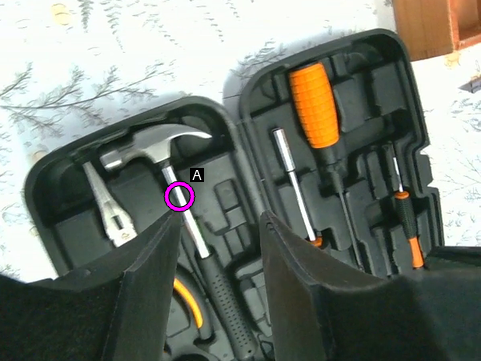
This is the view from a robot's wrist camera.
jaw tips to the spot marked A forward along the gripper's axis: 4.8 centimeters
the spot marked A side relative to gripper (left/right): left
